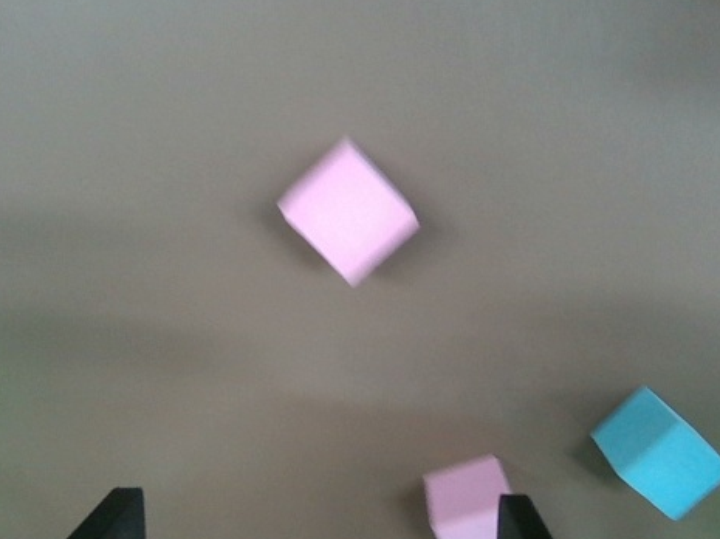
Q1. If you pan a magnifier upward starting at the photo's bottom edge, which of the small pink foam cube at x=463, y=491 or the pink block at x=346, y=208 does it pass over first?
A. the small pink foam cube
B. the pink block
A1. A.

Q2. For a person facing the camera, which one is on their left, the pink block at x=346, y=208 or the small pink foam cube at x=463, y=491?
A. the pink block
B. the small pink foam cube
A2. B.

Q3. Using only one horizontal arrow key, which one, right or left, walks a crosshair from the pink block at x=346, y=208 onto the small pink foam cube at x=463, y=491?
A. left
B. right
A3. B.

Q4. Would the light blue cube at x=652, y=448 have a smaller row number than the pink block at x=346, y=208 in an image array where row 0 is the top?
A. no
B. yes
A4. A.

